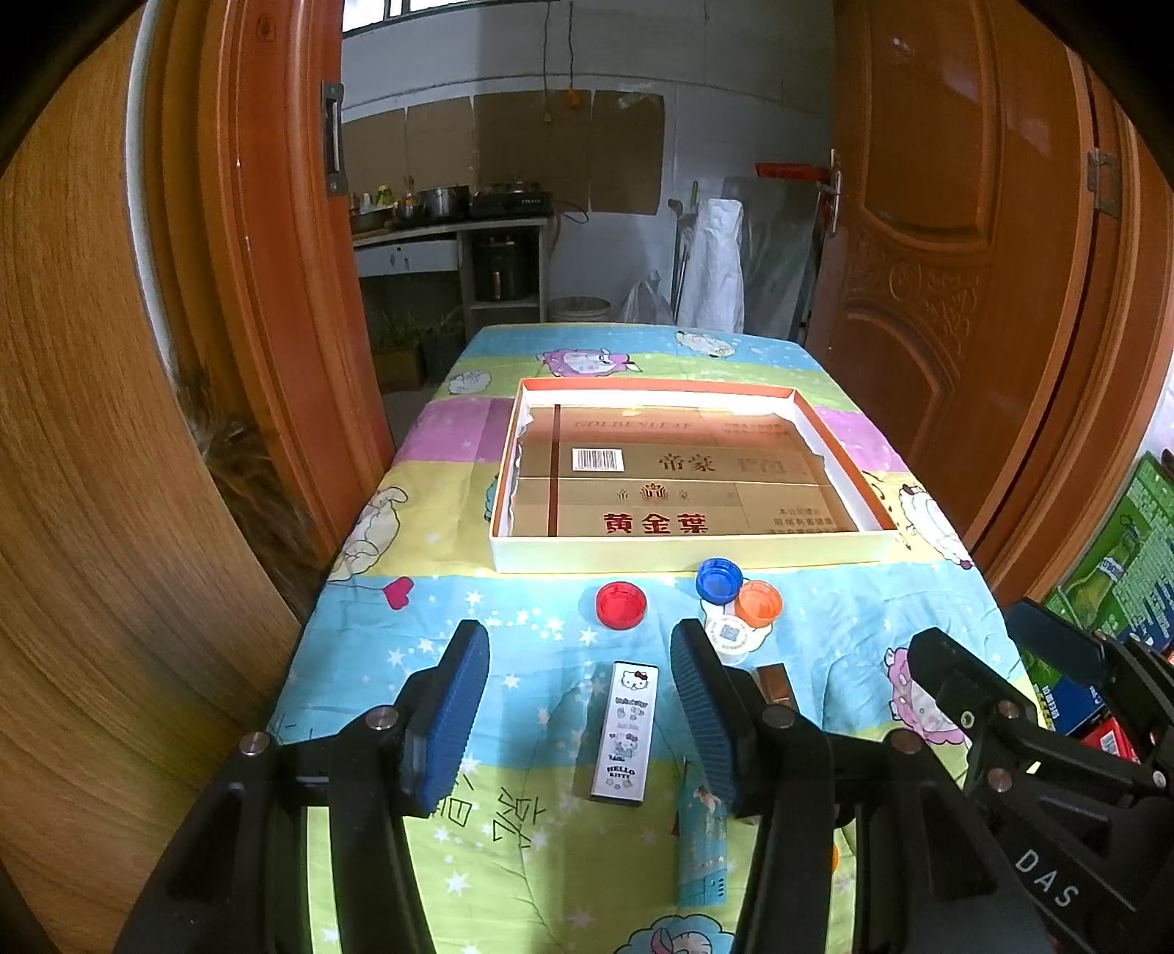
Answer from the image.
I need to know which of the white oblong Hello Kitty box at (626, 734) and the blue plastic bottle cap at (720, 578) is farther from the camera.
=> blue plastic bottle cap
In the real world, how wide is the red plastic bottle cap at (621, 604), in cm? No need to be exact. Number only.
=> 3
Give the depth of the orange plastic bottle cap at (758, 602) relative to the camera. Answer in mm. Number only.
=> 265
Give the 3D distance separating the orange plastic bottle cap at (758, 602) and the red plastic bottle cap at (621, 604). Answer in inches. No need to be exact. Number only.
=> 3
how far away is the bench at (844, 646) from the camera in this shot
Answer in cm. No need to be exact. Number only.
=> 25
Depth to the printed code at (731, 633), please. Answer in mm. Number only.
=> 246
